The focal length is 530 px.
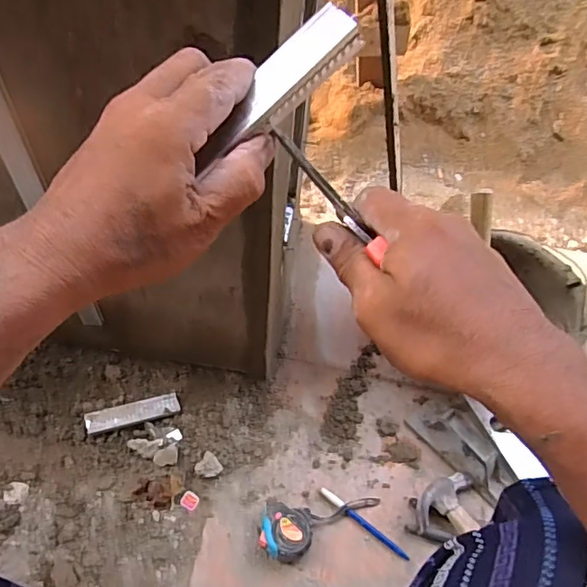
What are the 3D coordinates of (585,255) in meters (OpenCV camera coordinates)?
(0.606, -0.075, 1.143)

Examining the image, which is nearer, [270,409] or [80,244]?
[80,244]

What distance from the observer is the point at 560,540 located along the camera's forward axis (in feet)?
1.036

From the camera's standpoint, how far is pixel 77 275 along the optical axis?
0.250 m

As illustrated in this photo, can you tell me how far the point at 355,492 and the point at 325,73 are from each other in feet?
2.075

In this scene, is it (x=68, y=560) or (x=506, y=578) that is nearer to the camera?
(x=506, y=578)

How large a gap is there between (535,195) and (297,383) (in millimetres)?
762

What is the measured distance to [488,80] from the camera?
50.87 inches

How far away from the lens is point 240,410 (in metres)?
0.817

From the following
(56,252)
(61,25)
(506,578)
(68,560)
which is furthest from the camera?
(68,560)

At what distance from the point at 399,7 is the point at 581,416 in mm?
1102

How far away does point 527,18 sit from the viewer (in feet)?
4.321

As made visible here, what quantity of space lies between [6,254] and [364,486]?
0.657 m

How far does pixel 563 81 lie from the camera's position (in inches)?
51.64

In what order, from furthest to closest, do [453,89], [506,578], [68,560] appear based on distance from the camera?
[453,89] → [68,560] → [506,578]

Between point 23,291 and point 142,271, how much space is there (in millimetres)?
57

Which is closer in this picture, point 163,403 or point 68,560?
point 68,560

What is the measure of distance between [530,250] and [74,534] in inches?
31.90

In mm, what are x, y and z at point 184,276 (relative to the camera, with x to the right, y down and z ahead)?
(-141, -20, 678)

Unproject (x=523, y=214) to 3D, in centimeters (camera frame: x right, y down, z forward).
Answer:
(50.9, -17.0, 122.2)

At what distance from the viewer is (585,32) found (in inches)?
52.05

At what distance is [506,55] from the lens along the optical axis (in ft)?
4.291

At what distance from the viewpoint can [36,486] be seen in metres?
0.673
